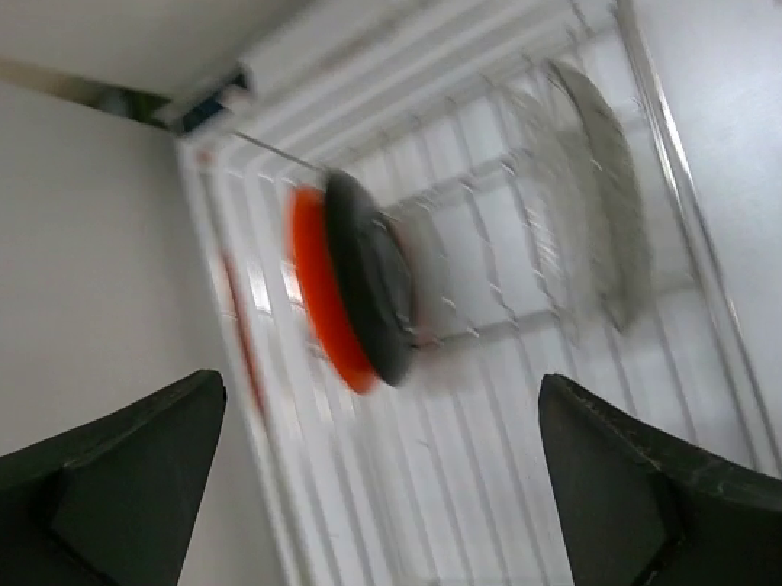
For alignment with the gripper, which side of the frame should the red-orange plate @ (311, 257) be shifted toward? Right
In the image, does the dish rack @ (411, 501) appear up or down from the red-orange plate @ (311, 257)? Down
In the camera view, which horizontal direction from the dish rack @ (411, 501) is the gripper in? Left
